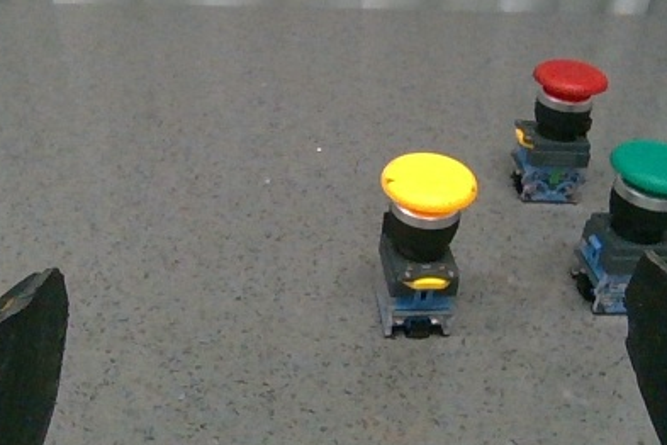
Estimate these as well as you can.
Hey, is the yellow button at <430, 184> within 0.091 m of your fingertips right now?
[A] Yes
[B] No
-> B
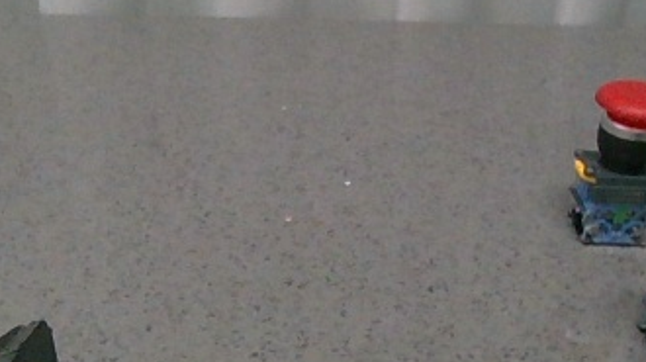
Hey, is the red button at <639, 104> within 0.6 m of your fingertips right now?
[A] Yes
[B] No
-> A
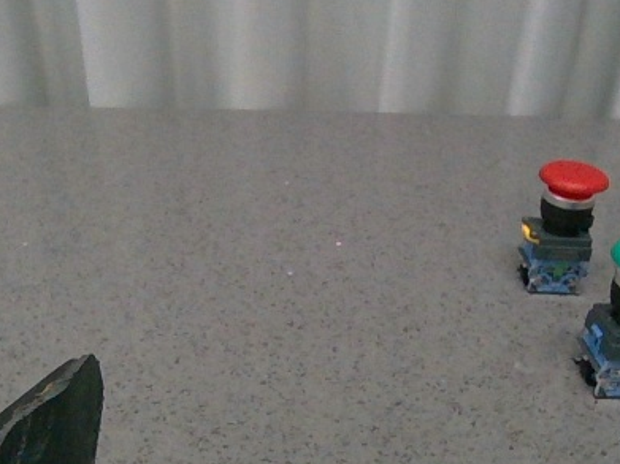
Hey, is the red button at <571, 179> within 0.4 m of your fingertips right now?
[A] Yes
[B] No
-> A
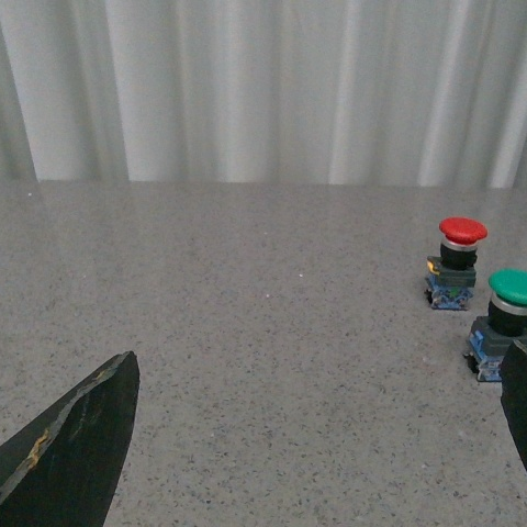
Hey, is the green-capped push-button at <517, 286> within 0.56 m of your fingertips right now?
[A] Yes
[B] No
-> A
